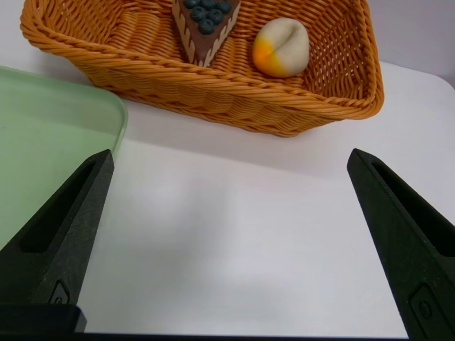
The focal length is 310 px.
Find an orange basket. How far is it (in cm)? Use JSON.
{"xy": [113, 34], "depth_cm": 34.2}
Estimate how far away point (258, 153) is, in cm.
31.3
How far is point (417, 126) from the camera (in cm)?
37.3
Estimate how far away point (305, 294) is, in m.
0.254
